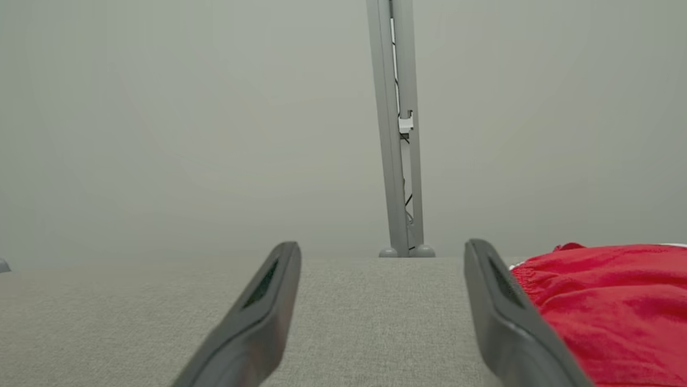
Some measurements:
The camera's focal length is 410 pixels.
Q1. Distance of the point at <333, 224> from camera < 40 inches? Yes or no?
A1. yes

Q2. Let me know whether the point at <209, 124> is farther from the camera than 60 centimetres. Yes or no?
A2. yes

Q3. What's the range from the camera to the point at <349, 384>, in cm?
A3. approximately 28.7 centimetres

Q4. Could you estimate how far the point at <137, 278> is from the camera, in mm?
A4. approximately 525 millimetres

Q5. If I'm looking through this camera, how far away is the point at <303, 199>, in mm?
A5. approximately 805 millimetres

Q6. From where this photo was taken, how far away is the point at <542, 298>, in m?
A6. approximately 0.268 metres

